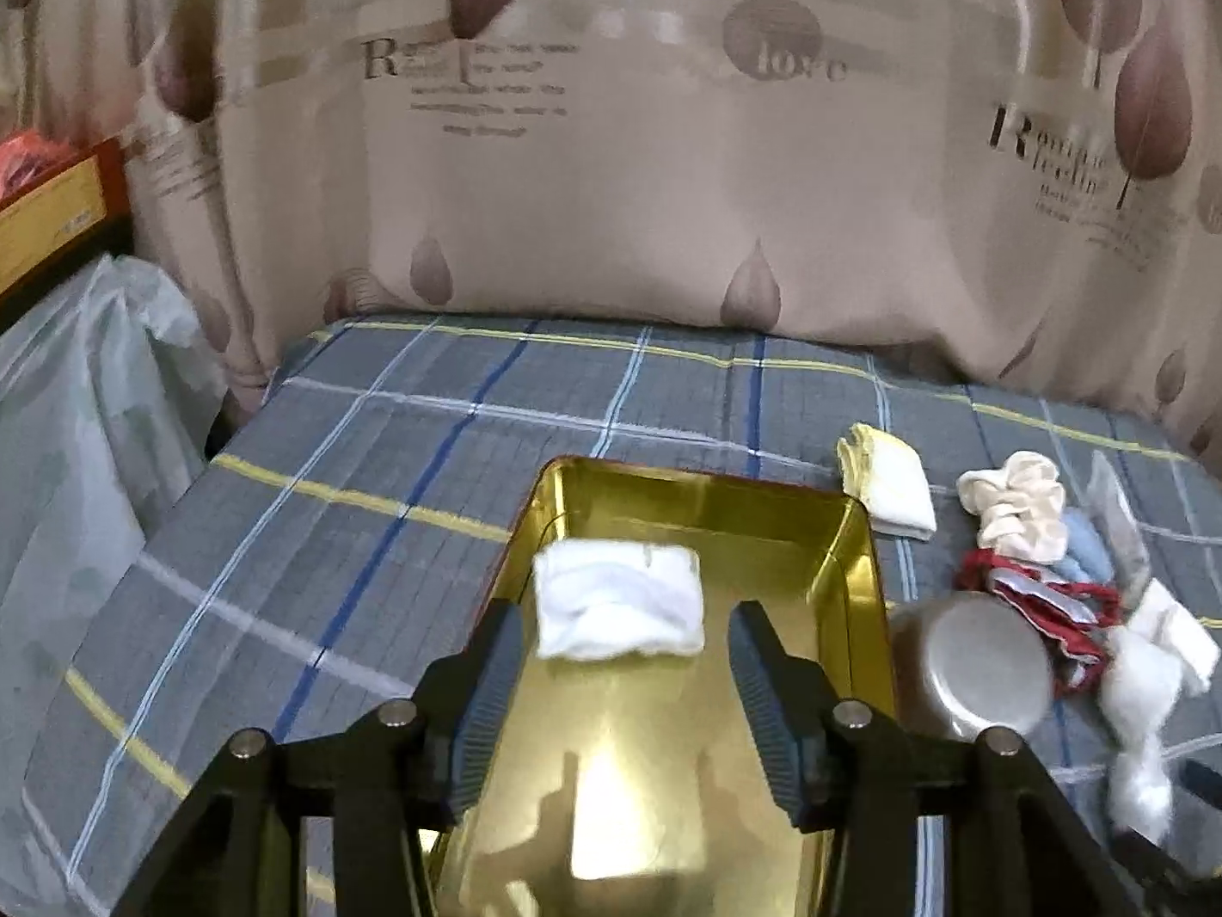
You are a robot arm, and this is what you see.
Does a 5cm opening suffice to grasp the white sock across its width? nope
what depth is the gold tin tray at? 25.4cm
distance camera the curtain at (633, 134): 33.5cm
